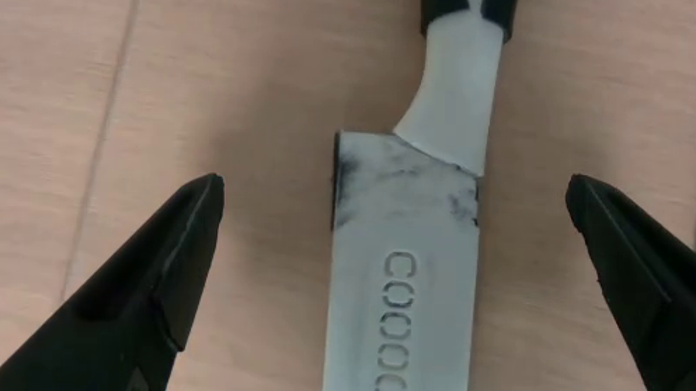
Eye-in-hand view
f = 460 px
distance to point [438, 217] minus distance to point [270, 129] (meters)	-0.02
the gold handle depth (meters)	not in this picture
